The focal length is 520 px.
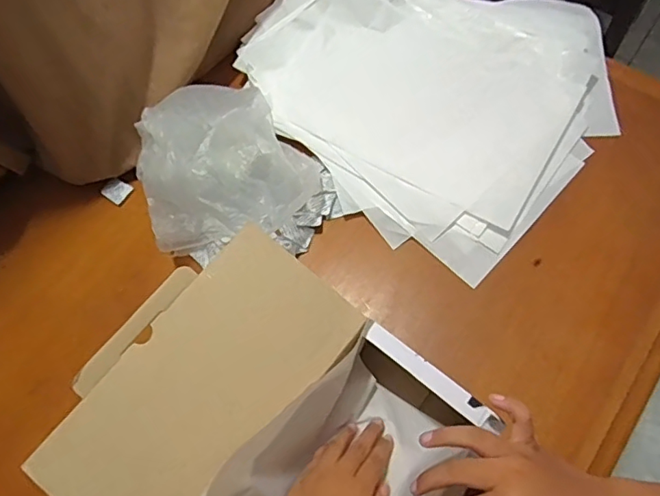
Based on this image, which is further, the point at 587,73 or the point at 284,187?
the point at 587,73

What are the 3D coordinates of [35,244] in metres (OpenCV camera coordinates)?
(-0.366, -0.004, 0.651)

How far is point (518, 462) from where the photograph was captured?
0.363m

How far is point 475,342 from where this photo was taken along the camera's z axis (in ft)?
1.858

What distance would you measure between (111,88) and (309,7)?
0.931ft

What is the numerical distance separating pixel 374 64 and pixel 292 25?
11.9 centimetres

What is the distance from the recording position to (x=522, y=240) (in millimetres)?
600

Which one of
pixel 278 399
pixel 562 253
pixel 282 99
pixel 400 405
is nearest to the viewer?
pixel 278 399

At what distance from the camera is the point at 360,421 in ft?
1.750

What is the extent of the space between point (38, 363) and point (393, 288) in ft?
1.349

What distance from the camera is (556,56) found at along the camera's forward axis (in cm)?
65.4

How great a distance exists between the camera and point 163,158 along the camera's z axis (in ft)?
1.760

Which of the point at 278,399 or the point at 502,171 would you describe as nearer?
the point at 278,399

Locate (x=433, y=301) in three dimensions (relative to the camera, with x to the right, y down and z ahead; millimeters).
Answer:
(116, 59, 586)

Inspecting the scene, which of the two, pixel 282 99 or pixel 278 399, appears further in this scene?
pixel 282 99

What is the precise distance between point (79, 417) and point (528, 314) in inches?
17.78

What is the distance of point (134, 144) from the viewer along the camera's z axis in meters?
0.634

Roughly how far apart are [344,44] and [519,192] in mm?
300

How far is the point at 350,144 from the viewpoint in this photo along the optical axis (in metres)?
0.643

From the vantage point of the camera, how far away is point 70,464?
16.65 inches

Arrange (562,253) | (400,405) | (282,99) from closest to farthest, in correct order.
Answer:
(400,405)
(562,253)
(282,99)

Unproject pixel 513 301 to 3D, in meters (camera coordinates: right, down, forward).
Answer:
(0.203, 0.059, 0.579)

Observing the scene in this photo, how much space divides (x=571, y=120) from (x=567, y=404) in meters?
0.332
